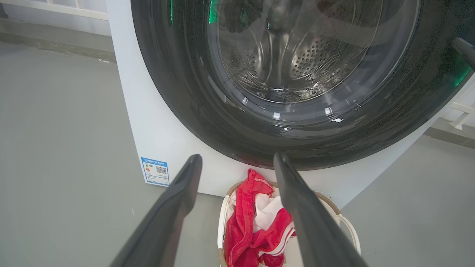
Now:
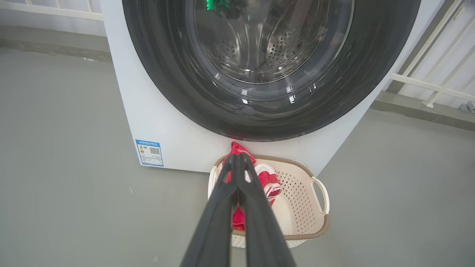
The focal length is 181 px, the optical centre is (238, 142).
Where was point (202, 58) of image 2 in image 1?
[220, 70]
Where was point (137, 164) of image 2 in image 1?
[140, 179]
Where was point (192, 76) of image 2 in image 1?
[207, 91]
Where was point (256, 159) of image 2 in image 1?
[275, 188]
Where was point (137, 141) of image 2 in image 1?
[142, 158]
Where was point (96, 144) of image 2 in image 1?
[100, 152]
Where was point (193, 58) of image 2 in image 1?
[209, 69]
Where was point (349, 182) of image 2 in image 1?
[375, 214]
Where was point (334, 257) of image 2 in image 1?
out of view
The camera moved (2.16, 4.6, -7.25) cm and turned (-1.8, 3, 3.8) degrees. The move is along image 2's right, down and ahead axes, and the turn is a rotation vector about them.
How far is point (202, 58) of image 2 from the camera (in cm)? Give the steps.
Match in image 1: (220, 70)
Lens distortion: small
Corrected for the turn = (220, 70) rotated by (1.8, -3, -3.8) degrees = (205, 64)
Disparity in y = 64 - 58 = 6 px, too small to triangulate
Estimated depth: about 39.8 cm
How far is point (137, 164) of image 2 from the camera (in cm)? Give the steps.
Match in image 1: (140, 179)
Lens distortion: small
Corrected for the turn = (140, 179) rotated by (1.8, -3, -3.8) degrees = (131, 181)
Disparity in y = 181 - 164 = 17 px
Pixels from centre = 181 - 142 = 39 px
Depth = (focal length * move down - pixels from centre * move ahead) / disparity = (181 * 4.6 - 39 * (-7.25)) / 17 = (832.6 - (-282.75)) / 17 = 1115.35 / 17 = 65.6 cm
